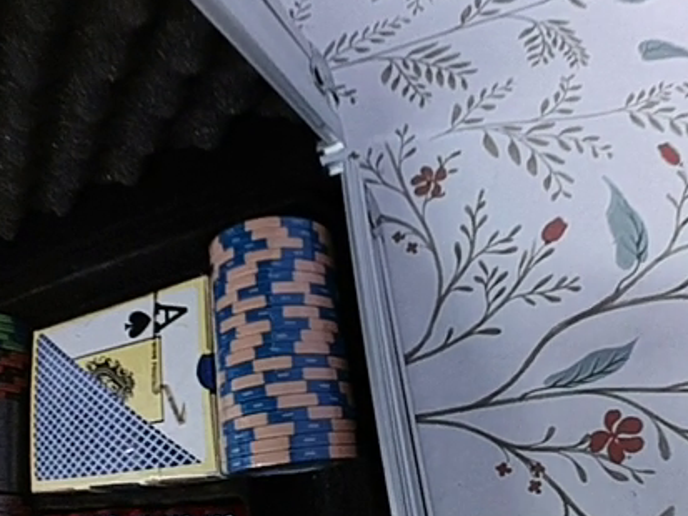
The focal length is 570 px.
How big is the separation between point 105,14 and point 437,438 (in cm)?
14.6

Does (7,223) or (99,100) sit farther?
(7,223)

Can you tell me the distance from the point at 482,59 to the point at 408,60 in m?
0.03

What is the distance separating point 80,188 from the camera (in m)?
0.19

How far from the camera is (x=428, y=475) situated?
0.524 feet

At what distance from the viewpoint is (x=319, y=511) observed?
0.14m

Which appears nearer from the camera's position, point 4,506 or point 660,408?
point 660,408

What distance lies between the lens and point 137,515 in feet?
0.55

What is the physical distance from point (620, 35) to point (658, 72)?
0.02 meters

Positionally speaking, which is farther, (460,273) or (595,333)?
(460,273)

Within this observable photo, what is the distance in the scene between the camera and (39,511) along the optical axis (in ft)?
0.60

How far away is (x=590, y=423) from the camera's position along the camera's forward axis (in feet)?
0.49

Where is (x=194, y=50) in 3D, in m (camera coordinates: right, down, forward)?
(-0.039, -0.052, 0.135)

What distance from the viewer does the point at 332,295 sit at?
0.16 metres

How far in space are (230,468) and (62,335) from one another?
0.10 m

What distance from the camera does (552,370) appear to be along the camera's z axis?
0.519ft

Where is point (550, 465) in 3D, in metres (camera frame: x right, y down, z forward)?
(0.058, 0.060, 0.148)

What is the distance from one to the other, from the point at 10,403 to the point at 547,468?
19.7cm

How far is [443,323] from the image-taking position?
6.93 inches

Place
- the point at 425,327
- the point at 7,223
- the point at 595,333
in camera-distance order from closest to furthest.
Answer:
the point at 595,333 → the point at 425,327 → the point at 7,223

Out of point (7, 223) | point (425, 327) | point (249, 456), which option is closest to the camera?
point (249, 456)

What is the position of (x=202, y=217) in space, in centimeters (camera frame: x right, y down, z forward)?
(-4.5, -1.3, 17.6)

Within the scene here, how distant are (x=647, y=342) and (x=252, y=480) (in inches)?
4.88
